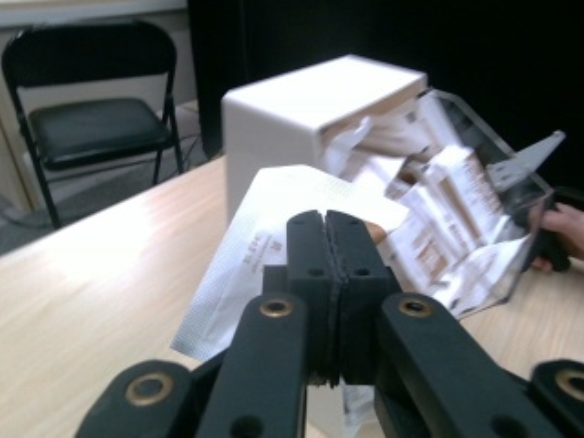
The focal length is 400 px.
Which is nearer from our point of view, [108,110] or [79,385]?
[79,385]

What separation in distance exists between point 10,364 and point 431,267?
14.27 inches

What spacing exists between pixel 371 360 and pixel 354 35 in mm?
1304

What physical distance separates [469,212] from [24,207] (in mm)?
1687

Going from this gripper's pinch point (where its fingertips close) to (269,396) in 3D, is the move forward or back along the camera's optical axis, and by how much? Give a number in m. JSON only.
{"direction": "back", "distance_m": 0.062}

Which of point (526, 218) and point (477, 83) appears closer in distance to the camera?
point (526, 218)

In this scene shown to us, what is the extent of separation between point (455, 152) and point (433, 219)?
0.219 feet

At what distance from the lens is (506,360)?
1.290ft

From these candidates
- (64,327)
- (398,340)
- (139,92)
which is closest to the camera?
(398,340)

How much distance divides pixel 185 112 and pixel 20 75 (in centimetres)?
102.2

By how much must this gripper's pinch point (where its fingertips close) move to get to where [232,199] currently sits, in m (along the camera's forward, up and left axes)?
(0.144, 0.020, 0.046)

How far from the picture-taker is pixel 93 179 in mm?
1716

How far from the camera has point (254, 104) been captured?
212 mm

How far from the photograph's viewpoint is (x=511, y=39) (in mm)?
958

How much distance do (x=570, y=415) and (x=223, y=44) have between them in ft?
5.273

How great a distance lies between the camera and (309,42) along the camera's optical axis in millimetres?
1347

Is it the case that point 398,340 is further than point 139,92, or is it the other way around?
point 139,92

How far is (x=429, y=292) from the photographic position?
212mm

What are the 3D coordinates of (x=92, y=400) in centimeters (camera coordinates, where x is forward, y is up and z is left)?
(32.5, -15.1, 16.7)

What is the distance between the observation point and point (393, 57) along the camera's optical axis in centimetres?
117.2

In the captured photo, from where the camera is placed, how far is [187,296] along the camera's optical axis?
16.73 inches

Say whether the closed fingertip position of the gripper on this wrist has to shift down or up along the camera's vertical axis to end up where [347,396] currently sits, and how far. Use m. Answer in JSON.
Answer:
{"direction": "down", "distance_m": 0.124}

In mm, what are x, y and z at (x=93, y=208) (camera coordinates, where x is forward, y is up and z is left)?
(1559, 40, 789)

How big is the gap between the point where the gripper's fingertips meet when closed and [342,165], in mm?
128

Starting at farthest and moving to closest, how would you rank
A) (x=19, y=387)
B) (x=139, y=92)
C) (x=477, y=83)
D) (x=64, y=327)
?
1. (x=139, y=92)
2. (x=477, y=83)
3. (x=64, y=327)
4. (x=19, y=387)

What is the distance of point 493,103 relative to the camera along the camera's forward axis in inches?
40.96

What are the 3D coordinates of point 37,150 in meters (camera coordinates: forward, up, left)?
(1.131, 0.199, 0.740)
